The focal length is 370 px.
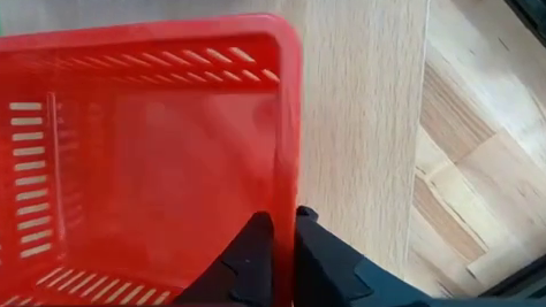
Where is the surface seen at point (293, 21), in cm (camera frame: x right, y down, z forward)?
(0.8, -5.6, 16.0)

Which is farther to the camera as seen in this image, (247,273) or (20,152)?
(20,152)

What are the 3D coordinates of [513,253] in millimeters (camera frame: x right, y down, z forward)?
(191, 81, 309)

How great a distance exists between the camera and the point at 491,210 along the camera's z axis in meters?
0.31

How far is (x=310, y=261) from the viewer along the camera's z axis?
0.260 feet

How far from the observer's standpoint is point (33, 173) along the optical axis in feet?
0.55

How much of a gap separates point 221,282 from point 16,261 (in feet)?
0.49

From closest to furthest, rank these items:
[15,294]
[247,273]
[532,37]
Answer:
[247,273], [15,294], [532,37]

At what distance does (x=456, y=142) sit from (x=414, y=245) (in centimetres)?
9.1

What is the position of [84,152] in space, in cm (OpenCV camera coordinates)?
(-9.0, -0.1, 17.2)

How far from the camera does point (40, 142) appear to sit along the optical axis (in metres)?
0.17

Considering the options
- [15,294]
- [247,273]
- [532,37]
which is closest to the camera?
[247,273]

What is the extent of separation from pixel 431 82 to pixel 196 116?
21.2cm

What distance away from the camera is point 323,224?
0.562ft

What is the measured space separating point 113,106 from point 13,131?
0.153ft

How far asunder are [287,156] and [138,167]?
105 mm

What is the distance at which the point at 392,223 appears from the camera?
0.17 metres

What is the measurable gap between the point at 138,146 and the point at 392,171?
0.368 ft

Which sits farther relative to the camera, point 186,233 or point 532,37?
point 532,37

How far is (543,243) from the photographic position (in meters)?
0.31

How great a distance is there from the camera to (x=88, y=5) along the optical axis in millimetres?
169

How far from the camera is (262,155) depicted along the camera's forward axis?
0.15 m

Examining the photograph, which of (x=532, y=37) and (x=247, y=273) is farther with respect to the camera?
(x=532, y=37)
